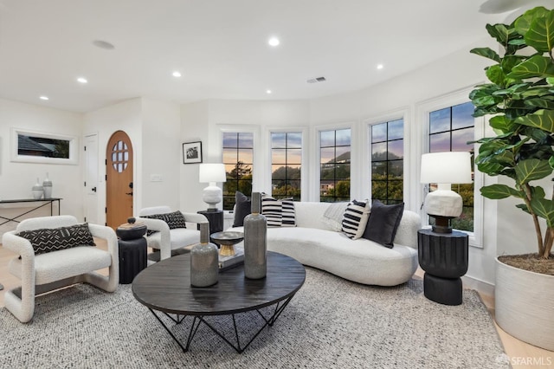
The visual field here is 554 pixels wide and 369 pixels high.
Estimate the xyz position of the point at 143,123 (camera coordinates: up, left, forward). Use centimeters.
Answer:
(108, 236, 469)

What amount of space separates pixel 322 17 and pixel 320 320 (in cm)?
262

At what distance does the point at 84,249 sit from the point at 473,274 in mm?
3971

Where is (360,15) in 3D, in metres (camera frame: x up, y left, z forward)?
(1.53, -0.76, 2.40)

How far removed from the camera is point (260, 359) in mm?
1620

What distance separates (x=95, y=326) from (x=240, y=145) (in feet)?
11.8

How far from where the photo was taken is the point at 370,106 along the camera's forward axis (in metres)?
4.22

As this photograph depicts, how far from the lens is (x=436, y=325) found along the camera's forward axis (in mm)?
2020

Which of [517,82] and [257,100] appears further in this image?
[257,100]

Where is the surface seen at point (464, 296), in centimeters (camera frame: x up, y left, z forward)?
(-107, -180, 254)

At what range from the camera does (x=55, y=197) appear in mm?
5488

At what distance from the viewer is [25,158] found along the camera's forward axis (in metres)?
5.06

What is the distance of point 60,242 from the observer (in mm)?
2496

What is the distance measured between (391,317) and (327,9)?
2.64m

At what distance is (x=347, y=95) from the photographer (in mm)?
4516

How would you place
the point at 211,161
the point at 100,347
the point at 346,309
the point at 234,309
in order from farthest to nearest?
1. the point at 211,161
2. the point at 346,309
3. the point at 100,347
4. the point at 234,309

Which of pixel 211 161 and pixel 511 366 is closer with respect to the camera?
pixel 511 366

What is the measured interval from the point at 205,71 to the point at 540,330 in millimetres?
4162

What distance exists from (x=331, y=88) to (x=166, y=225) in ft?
10.5

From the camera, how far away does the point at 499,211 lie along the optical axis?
2543mm

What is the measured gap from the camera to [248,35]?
9.00 feet

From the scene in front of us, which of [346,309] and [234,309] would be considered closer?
[234,309]

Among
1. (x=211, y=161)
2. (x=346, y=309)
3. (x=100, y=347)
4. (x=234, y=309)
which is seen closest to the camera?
(x=234, y=309)
